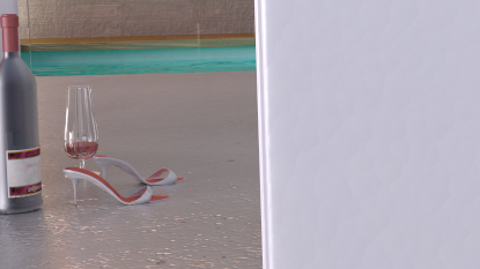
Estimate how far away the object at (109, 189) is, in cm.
231.8
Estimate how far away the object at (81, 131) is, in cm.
266.7
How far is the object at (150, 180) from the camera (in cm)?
251.3
